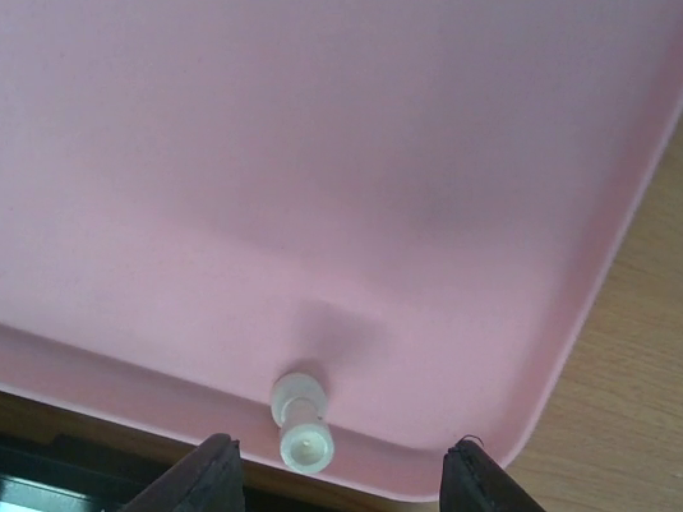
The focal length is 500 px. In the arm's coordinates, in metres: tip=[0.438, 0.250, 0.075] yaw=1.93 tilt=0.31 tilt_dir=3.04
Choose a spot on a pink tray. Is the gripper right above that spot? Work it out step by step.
Pink tray: at (208, 190)
Spot straight below the gripper: (321, 370)
Offset right in the picture ≈ -0.030 m
Offset up in the picture ≈ 0.053 m
Picture right, in the arm's axes = (cos(yaw), sin(yaw)) = (cos(1.93), sin(1.93)) = (-0.352, 0.936)
Picture up, in the arm's axes = (-sin(yaw), cos(yaw)) = (-0.936, -0.352)
Move = offset right · picture right + offset up · picture up = -0.030 · (-0.352, 0.936) + 0.053 · (-0.936, -0.352) = (-0.039, -0.047) m
New position = tip + move = (0.438, 0.250) + (-0.039, -0.047) = (0.399, 0.203) m
Length of the move = √((-0.039)² + (-0.047)²) = 0.061 m
Lined up (within 0.02 m)? 0.061 ≥ 0.02, so no
